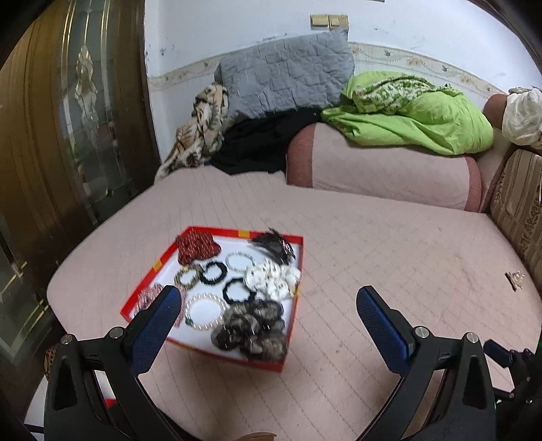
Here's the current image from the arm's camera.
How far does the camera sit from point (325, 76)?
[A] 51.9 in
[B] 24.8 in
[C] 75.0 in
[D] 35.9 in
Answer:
B
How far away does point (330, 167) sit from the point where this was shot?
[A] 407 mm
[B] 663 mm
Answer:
B
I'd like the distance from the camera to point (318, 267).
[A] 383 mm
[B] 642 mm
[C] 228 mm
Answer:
A
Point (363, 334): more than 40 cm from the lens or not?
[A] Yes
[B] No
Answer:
B
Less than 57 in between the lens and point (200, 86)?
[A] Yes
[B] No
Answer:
A
